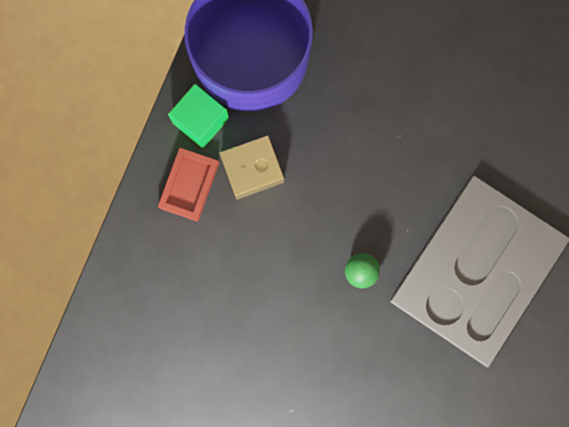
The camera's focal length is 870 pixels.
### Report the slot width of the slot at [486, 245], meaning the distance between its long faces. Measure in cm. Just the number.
4

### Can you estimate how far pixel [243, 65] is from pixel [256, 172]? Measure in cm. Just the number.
15

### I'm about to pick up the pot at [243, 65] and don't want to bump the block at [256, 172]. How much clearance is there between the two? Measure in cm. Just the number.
4

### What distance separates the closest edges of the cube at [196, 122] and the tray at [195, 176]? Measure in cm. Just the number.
1

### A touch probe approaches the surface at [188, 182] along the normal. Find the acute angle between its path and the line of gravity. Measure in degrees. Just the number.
0

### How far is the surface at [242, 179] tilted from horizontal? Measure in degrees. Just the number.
0

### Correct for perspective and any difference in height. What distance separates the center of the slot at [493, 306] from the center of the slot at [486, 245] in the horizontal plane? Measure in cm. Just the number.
8

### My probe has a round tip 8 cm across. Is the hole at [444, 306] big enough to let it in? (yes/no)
no

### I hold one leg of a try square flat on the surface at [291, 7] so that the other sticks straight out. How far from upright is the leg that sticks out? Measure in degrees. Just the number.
88

